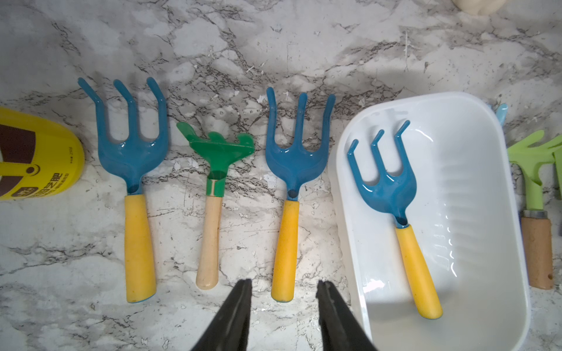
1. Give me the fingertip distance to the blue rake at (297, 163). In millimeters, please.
146
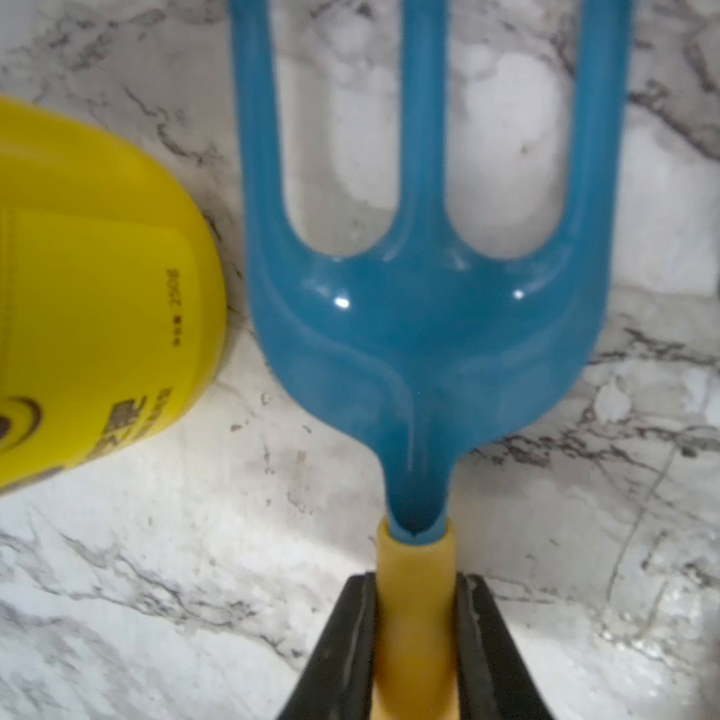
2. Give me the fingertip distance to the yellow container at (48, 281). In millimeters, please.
90
